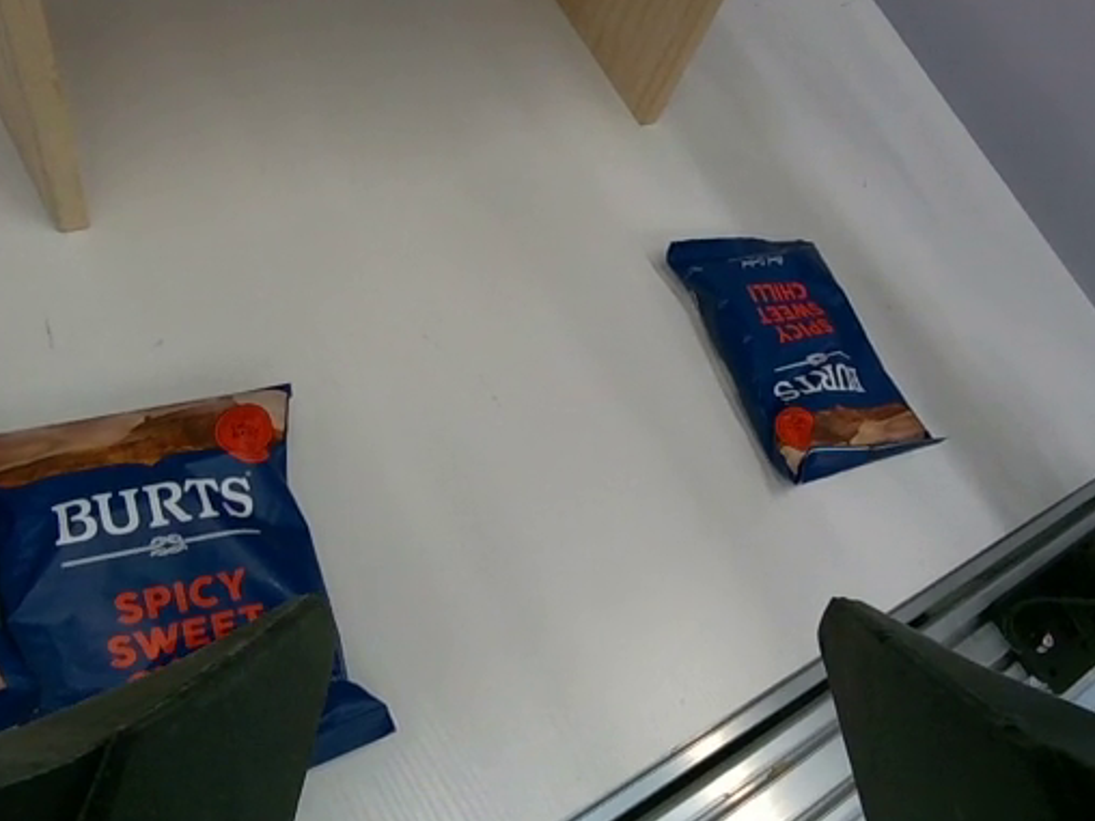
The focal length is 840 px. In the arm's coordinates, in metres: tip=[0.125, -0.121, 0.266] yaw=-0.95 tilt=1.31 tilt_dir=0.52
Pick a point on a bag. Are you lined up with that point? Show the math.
Bag: pixel (828, 410)
Where the gripper would land if lowered straight down: (377, 784)
Gap right in the picture ≈ 0.248 m
Gap up in the picture ≈ 0.235 m
Picture right, in the arm's axes = (cos(yaw), sin(yaw)) = (cos(-0.95), sin(-0.95)) = (0.582, -0.813)
Picture up, in the arm's axes = (-sin(yaw), cos(yaw)) = (0.813, 0.582)
Move = gap right × picture right + gap up × picture up = 0.248 × (0.582, -0.813) + 0.235 × (0.813, 0.582) = (0.335, -0.065) m
Goal = tip + move = (0.125, -0.121) + (0.335, -0.065) = (0.460, -0.186) m
Distance to move = √(0.335² + (-0.065)²) = 0.341 m
Lined up (within 0.02 m)? 0.341 ≥ 0.02, so no
